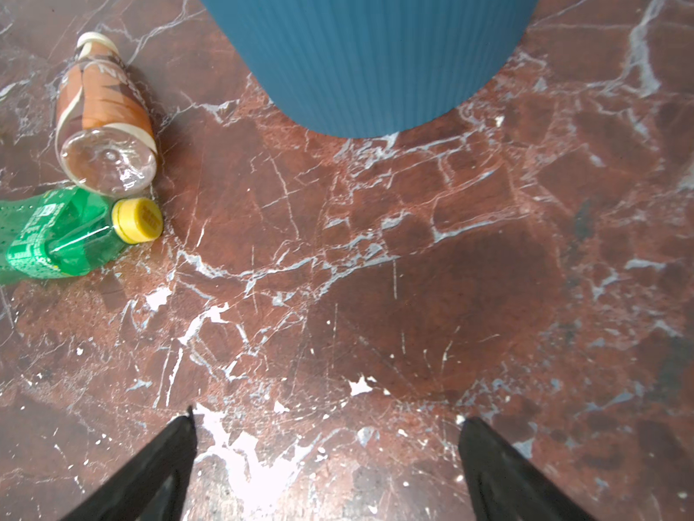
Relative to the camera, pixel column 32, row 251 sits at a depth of 182 mm.
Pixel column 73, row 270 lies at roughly 200 mm from the camera.
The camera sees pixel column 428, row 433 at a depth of 153 mm.
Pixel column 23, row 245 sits 184 mm from the camera.
